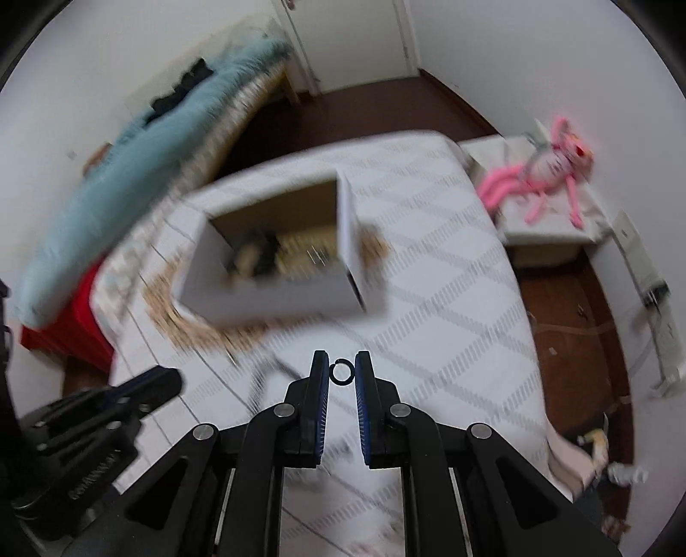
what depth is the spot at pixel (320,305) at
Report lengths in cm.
23.2 cm.
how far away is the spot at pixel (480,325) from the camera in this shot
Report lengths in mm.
203 mm.
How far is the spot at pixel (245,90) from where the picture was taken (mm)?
902 mm.
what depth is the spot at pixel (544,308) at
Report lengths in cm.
56.5 cm.
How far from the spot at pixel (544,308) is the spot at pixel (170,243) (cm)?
88.9 cm.
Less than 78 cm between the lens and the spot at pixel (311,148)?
No.
